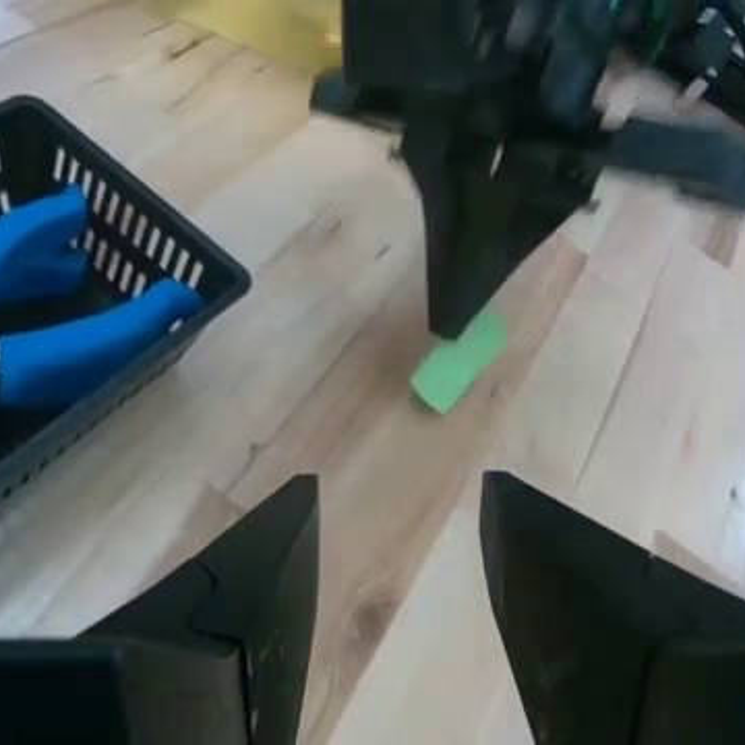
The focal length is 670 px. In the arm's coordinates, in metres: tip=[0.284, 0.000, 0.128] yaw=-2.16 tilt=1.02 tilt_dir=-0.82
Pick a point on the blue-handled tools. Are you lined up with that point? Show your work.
Blue-handled tools: pixel (85, 356)
Where the gripper would land if it went straight down: (232, 676)
Error right in the image: about -0.063 m
Error up in the image: about 0.080 m
Image right, in the arm's axes = (cos(yaw), sin(yaw)) = (cos(-2.16), sin(-2.16)) = (-0.556, -0.831)
Image up, in the arm's axes = (-sin(yaw), cos(yaw)) = (0.831, -0.556)
Move = error right * image right + error up * image up = -0.063 * (-0.556, -0.831) + 0.080 * (0.831, -0.556) = (0.102, 0.008) m
New position = tip + move = (0.284, 0.000) + (0.102, 0.008) = (0.386, 0.008) m
Length of the move = sqrt(0.102^2 + 0.008^2) = 0.102 m
Lined up (within 0.02 m)? 0.102 >= 0.02, so no
